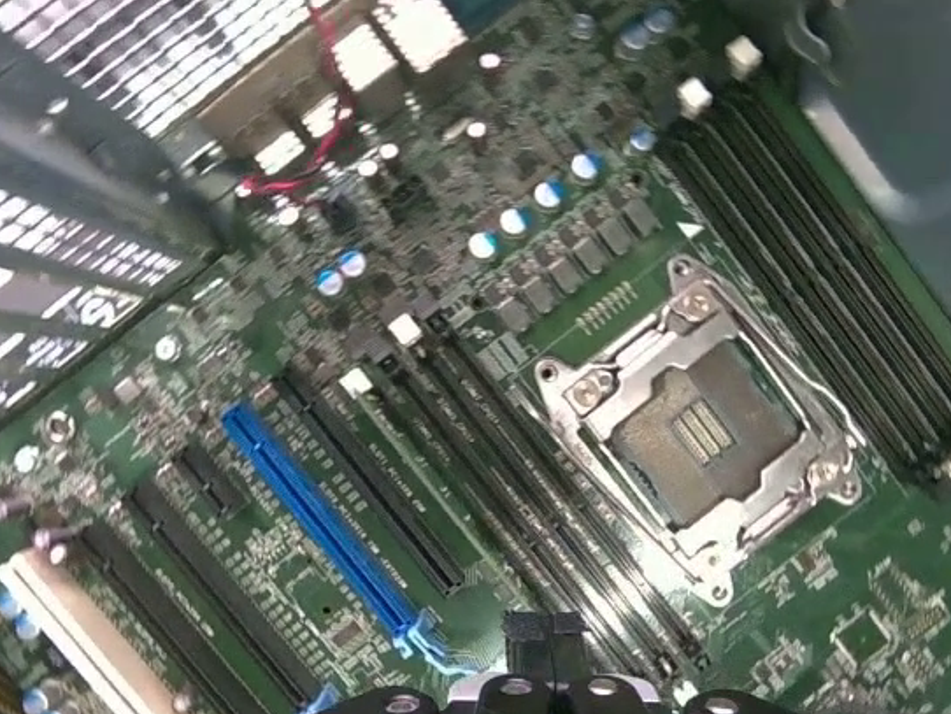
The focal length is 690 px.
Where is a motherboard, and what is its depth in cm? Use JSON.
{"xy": [581, 344], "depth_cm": 23.0}
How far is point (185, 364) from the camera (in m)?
0.226
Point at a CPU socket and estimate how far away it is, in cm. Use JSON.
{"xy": [695, 421], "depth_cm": 23.0}
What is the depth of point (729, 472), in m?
0.231
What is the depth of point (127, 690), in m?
0.215
